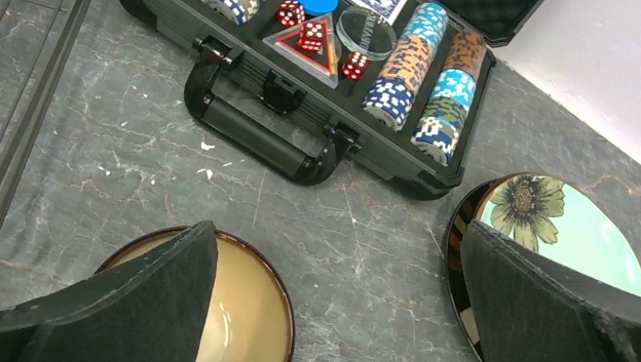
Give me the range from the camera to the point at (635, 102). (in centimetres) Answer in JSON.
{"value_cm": 56}

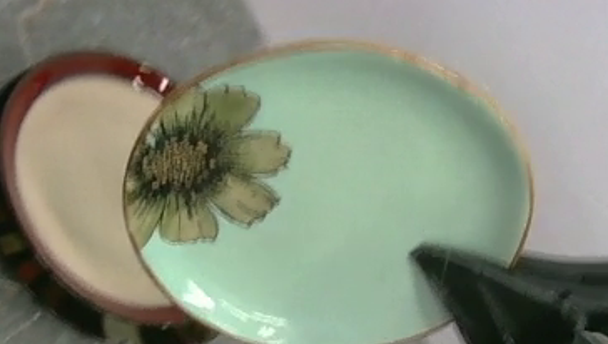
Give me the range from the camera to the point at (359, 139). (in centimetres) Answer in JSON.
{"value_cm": 35}

